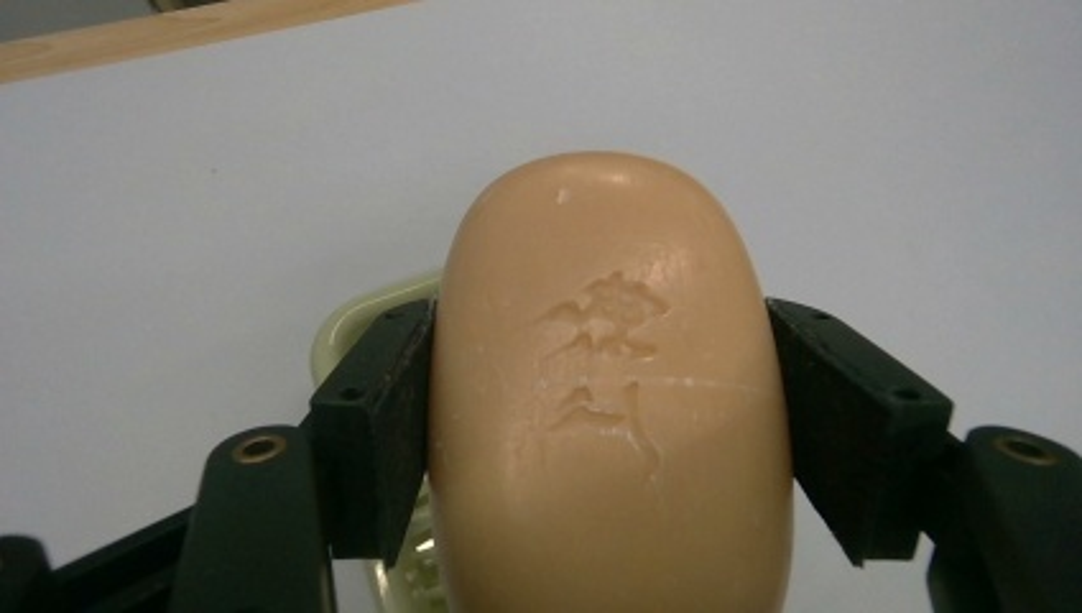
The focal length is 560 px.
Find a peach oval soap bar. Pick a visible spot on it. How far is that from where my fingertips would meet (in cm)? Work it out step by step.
Where the fingertips would meet: pixel (588, 343), depth ≈ 11.4 cm
Peach oval soap bar: pixel (611, 476), depth ≈ 6.7 cm
Forward = object depth - fingertip depth = 6.7 - 11.4 = -4.7 cm
Right of the fingertips ≈ -0.1 cm
Down from the fingertips ≈ 1.3 cm
Straight-line distance = sqrt(forward^2 + right^2 + down^2) = sqrt((-4.7)^2 + (-0.1)^2 + 1.3^2) = 4.9 cm
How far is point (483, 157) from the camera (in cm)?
24.8
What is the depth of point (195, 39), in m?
0.29
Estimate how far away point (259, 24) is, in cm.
30.8
